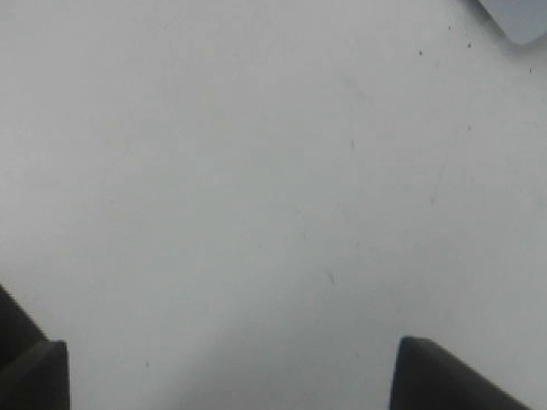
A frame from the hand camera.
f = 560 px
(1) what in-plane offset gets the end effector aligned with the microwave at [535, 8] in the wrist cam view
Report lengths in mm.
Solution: Right 171 millimetres / up 76 millimetres
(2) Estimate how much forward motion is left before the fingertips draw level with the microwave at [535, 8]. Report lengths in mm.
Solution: 229 millimetres
